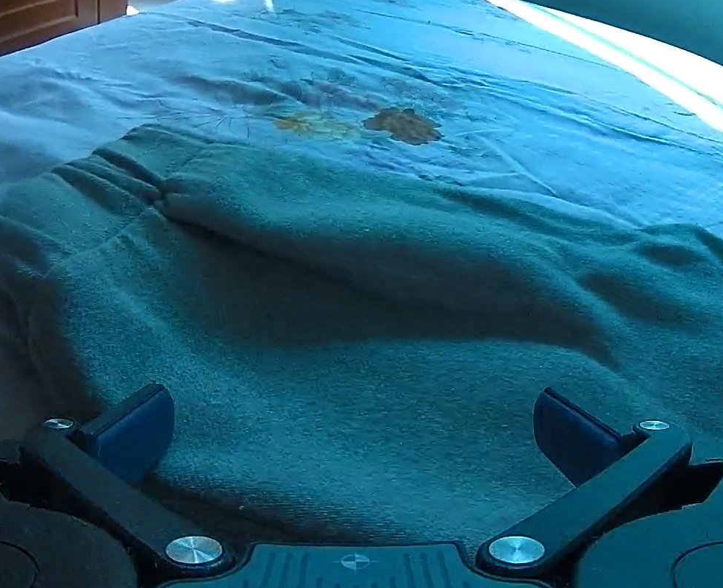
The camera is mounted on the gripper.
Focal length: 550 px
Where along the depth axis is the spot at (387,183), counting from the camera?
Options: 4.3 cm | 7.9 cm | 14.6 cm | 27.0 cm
27.0 cm
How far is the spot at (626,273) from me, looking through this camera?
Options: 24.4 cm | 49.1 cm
24.4 cm
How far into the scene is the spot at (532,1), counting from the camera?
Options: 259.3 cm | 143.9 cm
143.9 cm
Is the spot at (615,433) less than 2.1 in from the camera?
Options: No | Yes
No
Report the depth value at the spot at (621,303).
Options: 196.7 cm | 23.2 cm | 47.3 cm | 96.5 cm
23.2 cm
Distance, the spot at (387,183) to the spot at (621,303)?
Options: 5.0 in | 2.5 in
5.0 in
